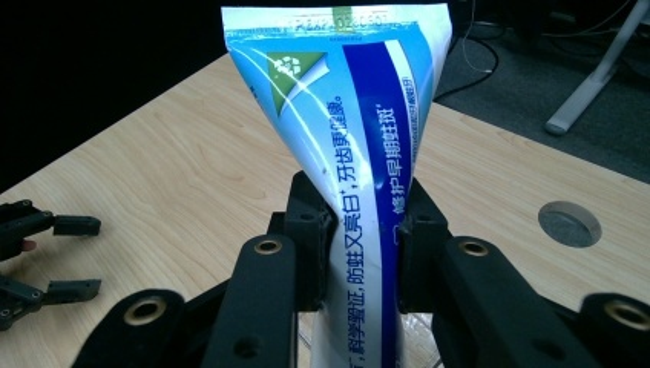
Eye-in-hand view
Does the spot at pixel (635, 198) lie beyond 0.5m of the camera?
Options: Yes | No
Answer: No
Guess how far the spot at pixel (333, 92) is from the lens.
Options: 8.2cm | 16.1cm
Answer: 8.2cm
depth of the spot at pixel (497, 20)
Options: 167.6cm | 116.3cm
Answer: 167.6cm
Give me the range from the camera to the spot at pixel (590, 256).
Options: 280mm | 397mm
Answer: 280mm
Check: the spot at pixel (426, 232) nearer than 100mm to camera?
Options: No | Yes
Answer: Yes
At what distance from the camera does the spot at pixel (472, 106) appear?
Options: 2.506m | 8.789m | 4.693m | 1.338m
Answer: 1.338m
